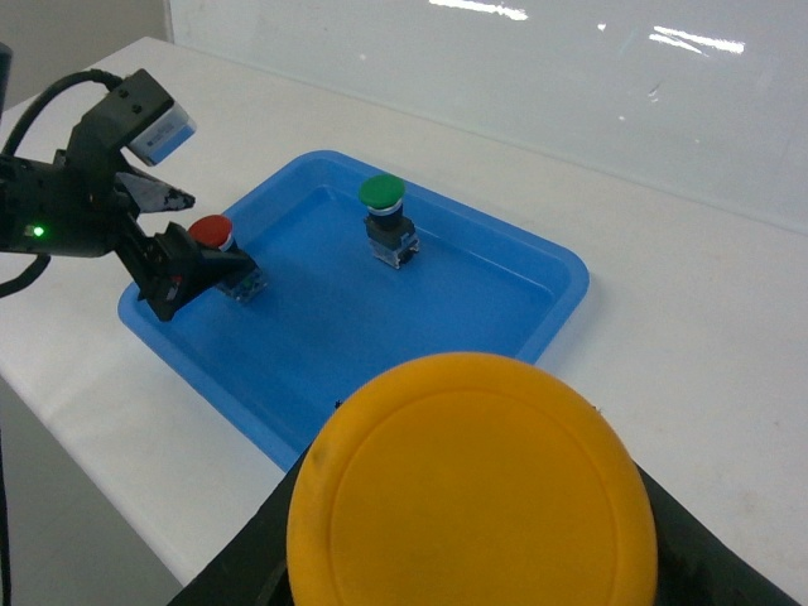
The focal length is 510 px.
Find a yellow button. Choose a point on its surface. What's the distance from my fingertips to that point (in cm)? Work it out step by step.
Where the fingertips would meet: pixel (454, 429), depth ≈ 10.1 cm
Yellow button: pixel (471, 485), depth ≈ 6.2 cm
Forward = object depth − fingertip depth = 6.2 − 10.1 = -3.9 cm
Right of the fingertips ≈ -0.1 cm
Down from the fingertips ≈ -0.2 cm
Straight-line distance = √(forward² + right² + down²) = √((-3.9)² + (-0.1)² + (-0.2)²) = 3.9 cm
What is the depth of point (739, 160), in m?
0.432
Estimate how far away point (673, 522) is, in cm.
7.0
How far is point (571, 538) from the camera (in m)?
0.060
